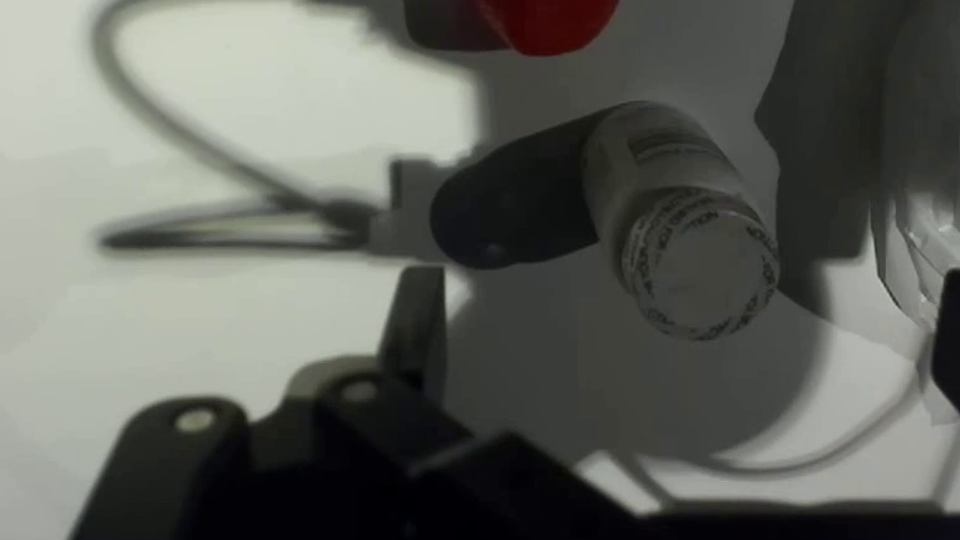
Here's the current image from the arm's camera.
Could you tell me the width of the bottle @ [687, 241]?
Options: 128 millimeters | 42 millimeters | 73 millimeters | 224 millimeters
Answer: 42 millimeters
what is distance of the bottle @ [687, 241] to the camera
Options: 71 millimeters | 39 millimeters | 238 millimeters | 130 millimeters
Answer: 238 millimeters
